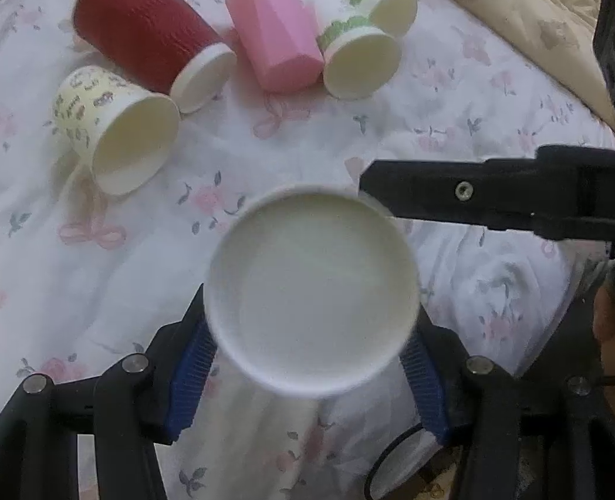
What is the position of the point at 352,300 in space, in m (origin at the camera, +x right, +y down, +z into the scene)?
(0.010, 0.012, 0.082)

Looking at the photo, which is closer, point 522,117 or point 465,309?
point 465,309

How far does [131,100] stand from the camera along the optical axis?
0.555ft

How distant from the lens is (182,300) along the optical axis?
0.707ft

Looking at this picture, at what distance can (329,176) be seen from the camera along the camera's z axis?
26.7 cm

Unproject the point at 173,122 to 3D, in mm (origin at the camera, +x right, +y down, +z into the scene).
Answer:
(-88, -81, 213)

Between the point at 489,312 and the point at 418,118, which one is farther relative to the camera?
the point at 418,118

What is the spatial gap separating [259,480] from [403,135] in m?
0.286

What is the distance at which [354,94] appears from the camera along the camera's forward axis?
0.960 feet

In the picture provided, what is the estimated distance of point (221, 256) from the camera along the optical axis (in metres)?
0.082

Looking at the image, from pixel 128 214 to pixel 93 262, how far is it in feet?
0.133

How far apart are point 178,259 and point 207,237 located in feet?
0.081

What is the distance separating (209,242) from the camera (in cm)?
23.3

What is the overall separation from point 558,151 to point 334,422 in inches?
7.47

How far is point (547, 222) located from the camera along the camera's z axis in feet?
0.248

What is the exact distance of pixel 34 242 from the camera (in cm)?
19.3

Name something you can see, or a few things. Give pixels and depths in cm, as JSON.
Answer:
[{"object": "bed", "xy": [11, 272], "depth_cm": 18.1}, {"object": "Hello Kitty cup", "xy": [311, 291], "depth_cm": 8.1}]

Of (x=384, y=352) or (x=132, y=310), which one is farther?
(x=132, y=310)
